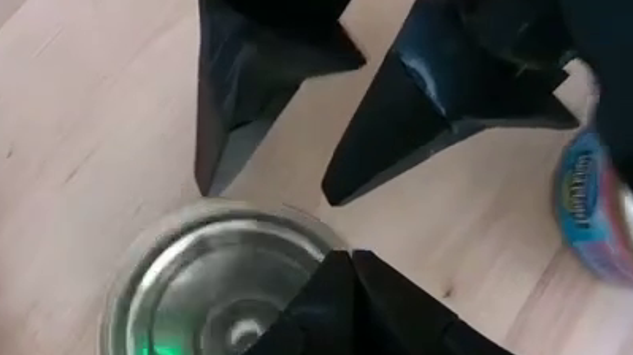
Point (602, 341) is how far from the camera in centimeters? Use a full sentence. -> Point (602, 341) is at a depth of 22.6 cm.
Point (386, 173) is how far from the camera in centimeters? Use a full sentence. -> Point (386, 173) is at a depth of 16.7 cm.
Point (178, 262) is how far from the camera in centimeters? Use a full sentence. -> Point (178, 262) is at a depth of 14.9 cm.
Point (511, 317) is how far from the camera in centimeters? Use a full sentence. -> Point (511, 317) is at a depth of 21.9 cm.
